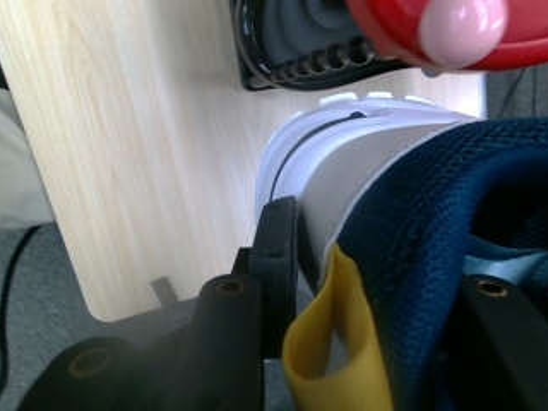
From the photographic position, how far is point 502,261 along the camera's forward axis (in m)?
0.084

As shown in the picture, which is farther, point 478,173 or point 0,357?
point 0,357

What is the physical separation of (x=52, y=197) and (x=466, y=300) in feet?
1.474

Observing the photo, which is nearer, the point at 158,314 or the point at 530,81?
the point at 158,314

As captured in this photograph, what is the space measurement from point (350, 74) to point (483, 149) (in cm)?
29.4

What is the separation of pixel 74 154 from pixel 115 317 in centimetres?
20.1

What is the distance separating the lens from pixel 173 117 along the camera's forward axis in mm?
435

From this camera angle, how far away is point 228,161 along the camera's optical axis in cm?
46.3

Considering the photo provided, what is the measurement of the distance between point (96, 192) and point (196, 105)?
14.9cm

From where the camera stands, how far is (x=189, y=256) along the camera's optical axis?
18.78 inches

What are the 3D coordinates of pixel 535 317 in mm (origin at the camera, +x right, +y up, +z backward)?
(45, -20, -61)

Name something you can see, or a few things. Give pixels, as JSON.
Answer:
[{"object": "navy sneaker", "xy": [540, 197]}]

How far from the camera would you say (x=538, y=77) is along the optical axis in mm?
1408

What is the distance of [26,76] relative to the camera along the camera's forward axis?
1.279 feet

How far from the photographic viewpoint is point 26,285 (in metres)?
1.043

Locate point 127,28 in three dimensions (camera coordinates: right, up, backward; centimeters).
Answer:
(-15.3, 18.7, -40.3)

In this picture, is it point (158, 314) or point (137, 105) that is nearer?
point (137, 105)

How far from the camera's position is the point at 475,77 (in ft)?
1.746
